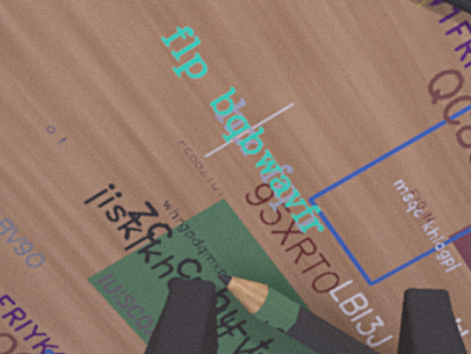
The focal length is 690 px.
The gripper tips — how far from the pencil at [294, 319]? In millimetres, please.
I'd put it at 74mm.
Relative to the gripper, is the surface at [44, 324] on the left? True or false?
true
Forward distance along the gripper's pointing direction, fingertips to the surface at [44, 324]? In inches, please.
Roughly 2.1in ahead of the tips.
